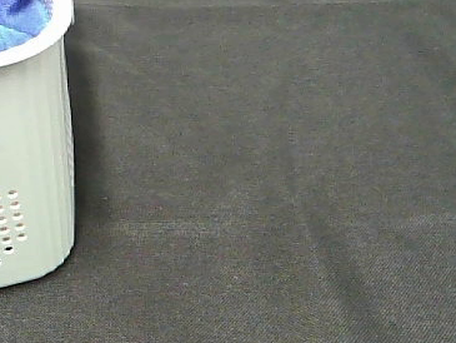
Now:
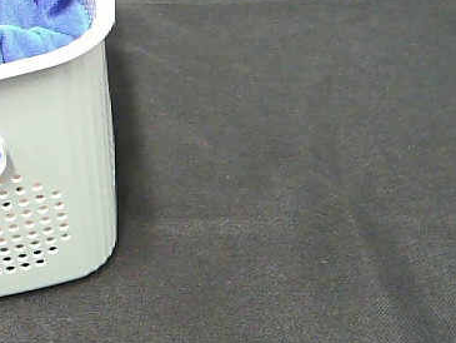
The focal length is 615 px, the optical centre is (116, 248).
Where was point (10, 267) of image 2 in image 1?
out of view
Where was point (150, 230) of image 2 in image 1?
[108, 231]
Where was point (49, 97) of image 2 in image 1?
[4, 95]
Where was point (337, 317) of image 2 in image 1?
[289, 318]
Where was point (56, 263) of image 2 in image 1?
[12, 263]
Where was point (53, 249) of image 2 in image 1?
[9, 249]
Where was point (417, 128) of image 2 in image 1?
[369, 135]
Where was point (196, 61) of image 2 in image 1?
[157, 64]
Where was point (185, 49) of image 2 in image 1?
[146, 51]
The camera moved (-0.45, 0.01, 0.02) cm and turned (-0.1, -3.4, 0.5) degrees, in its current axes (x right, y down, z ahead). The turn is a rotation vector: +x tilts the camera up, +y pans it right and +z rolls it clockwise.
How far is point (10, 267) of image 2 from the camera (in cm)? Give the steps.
Match in image 1: out of view, so can't triangulate
Depth ≈ 42.1 cm
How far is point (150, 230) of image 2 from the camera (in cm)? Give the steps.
Match in image 1: (108, 231)
Lens distortion: small
Without the rotation = (108, 231) rotated by (0.1, 3.4, -0.5) degrees = (144, 230)
Parallax in x = 144 - 150 = -6 px, too small to triangulate
Depth ≈ 48.1 cm
